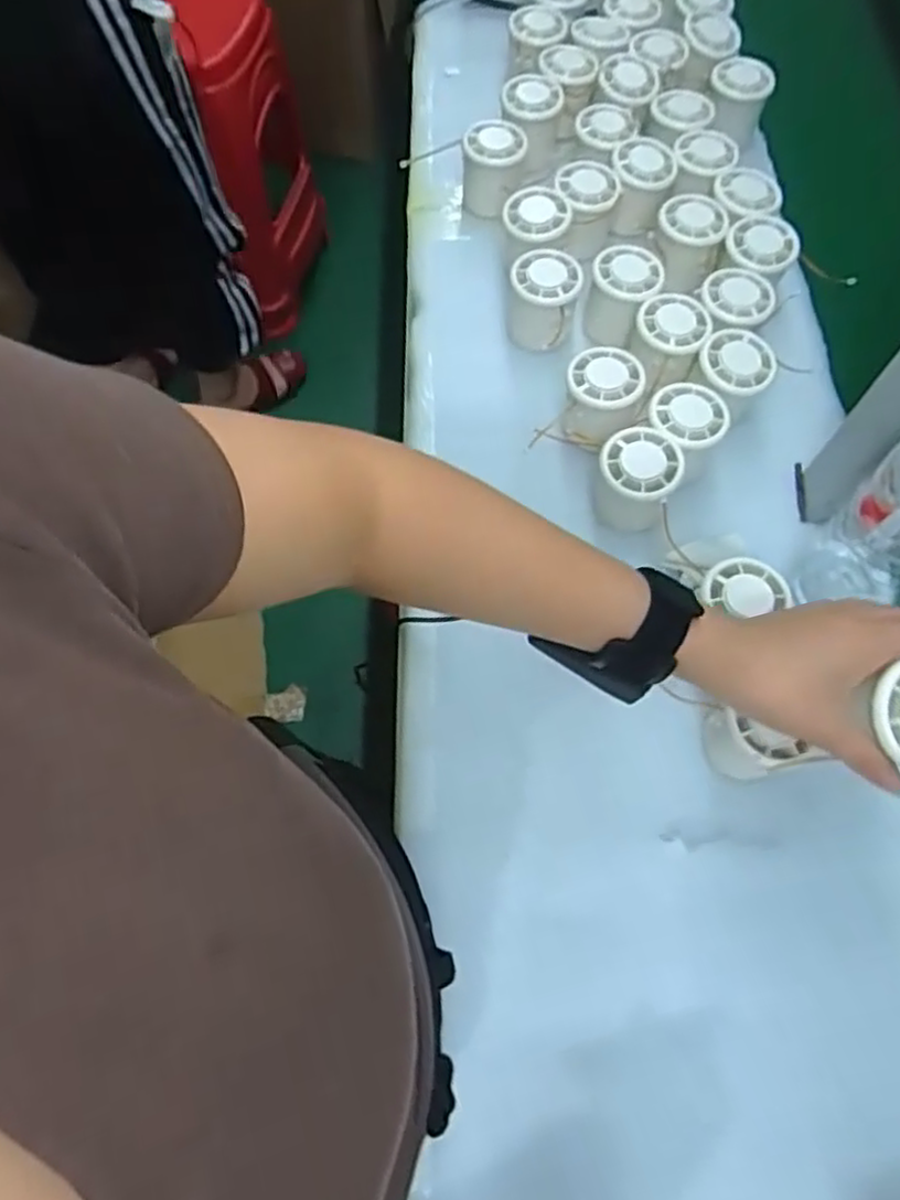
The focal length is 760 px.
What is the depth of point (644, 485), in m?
0.518
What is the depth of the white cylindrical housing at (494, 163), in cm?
66.9
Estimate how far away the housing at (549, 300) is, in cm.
60.7
